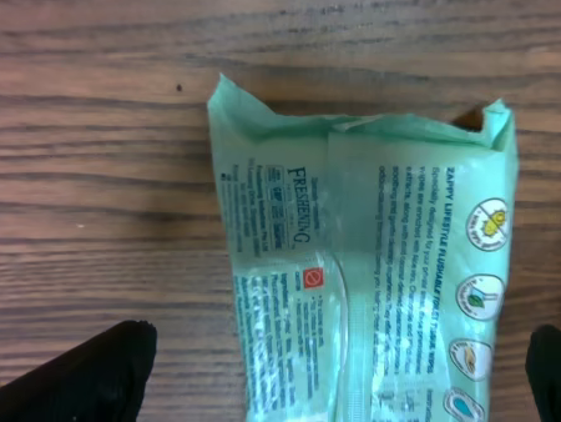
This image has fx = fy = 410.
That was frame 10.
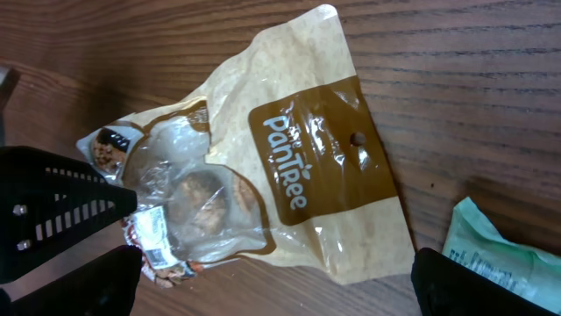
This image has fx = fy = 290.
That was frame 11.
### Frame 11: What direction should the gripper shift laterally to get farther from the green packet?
left

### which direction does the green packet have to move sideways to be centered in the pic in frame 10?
left

